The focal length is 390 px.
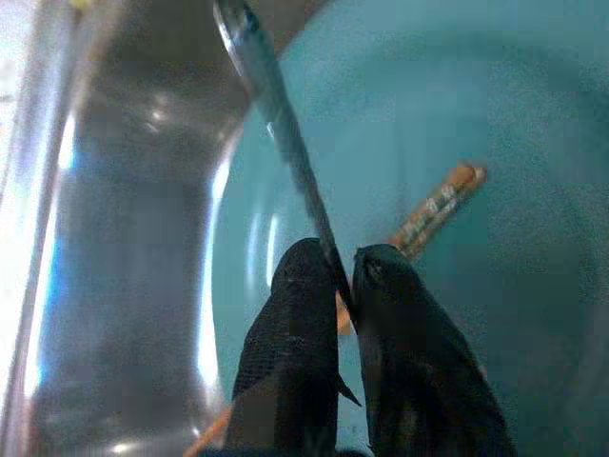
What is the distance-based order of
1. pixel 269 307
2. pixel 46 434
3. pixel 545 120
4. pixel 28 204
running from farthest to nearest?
pixel 28 204, pixel 46 434, pixel 545 120, pixel 269 307

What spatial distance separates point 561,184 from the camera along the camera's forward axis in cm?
10.4

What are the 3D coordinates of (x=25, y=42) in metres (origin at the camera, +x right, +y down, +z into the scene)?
(-0.271, -0.181, 0.365)

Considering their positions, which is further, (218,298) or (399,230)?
(218,298)

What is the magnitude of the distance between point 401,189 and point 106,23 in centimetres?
24.0

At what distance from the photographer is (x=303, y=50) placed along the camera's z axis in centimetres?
18.5

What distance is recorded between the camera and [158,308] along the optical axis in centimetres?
33.2

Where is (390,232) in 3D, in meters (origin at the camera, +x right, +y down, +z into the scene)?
(0.035, 0.001, 0.160)

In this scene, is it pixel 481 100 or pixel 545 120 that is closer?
pixel 545 120

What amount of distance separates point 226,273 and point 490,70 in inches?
6.58

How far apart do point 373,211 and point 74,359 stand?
26.9cm

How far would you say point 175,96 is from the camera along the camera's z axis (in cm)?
31.2

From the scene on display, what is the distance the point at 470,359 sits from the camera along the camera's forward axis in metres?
0.065

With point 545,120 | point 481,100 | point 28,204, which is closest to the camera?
point 545,120

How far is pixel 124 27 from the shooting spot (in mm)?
259

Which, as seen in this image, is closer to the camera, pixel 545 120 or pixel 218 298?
pixel 545 120

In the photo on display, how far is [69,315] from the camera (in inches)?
11.75

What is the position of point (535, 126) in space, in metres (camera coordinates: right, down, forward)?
(0.066, -0.030, 0.110)

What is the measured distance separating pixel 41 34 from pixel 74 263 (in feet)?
0.755

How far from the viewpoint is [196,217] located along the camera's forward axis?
1.154ft

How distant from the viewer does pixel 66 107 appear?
30.7 cm

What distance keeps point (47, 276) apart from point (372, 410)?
1.017 ft

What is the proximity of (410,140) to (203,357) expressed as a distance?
26.5 centimetres
